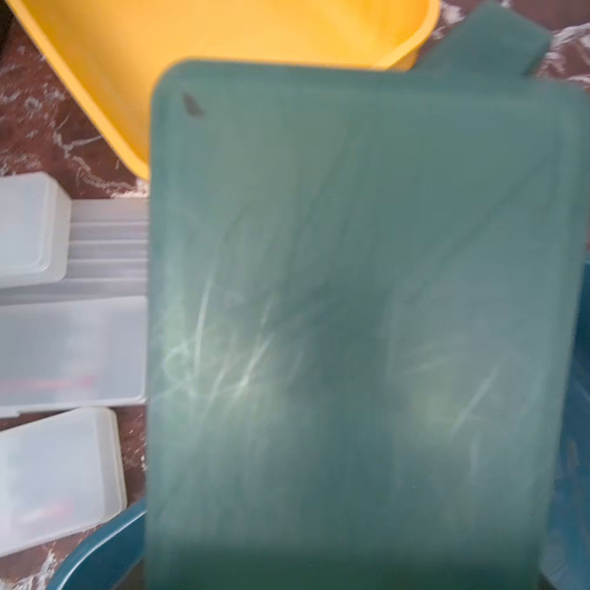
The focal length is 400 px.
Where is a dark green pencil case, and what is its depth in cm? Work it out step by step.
Pixel: (360, 321)
Edge pixels: (148, 371), (566, 377)
Size in pixels = sqrt((566 - 148)**2 + (377 - 371)**2) = 418 px
True size ~ 6.8 cm
Distance from the camera = focal length * true size / size in pixels = 400 * 6.8 / 418 = 6.5 cm
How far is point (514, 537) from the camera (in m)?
0.07
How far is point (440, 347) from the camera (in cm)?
6.4
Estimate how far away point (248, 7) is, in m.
0.37
